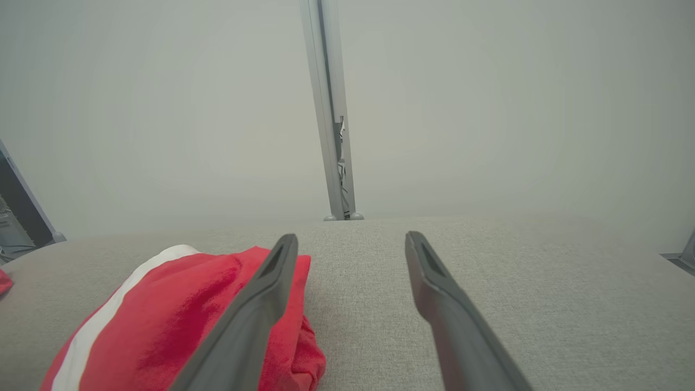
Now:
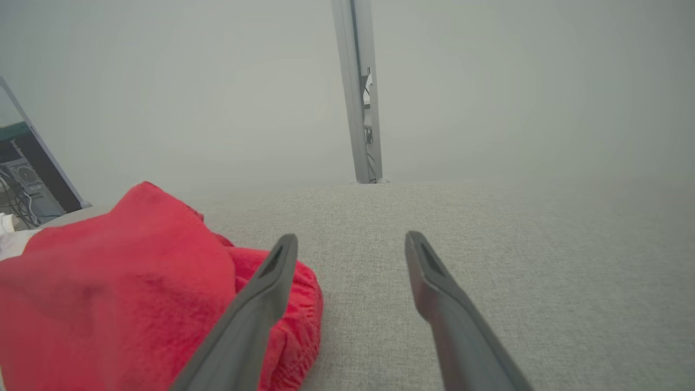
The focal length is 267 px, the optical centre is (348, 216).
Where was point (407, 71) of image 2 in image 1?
[375, 119]
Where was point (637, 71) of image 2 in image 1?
[570, 122]
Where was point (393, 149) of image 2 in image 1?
[365, 185]
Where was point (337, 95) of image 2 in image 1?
[313, 137]
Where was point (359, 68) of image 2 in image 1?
[333, 116]
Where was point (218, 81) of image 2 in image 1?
[202, 122]
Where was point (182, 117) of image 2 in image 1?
[164, 153]
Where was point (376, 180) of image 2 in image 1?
[349, 213]
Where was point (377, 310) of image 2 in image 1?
[338, 336]
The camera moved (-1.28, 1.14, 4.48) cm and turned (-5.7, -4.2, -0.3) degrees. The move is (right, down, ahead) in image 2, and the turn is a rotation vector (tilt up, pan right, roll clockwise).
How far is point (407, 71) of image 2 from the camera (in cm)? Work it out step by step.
In image 1: (375, 119)
Lens distortion: small
Corrected for the turn = (375, 119) rotated by (5.7, 4.2, 0.3) degrees = (397, 87)
Parallax in y = 87 − 71 = 16 px
Pixels from centre = 87 − 216 = -129 px
Depth = (focal length × move down − pixels from centre × move ahead) ÷ parallax = (267 × 1.14 − (-129) × 4.48) ÷ 16 = (304.38 − (-577.92)) ÷ 16 = 882.3 ÷ 16 = 55.1 cm
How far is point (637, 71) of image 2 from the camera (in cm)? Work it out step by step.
In image 1: (570, 122)
Lens distortion: too large to triangulate
Estimated depth ≈ 48.6 cm
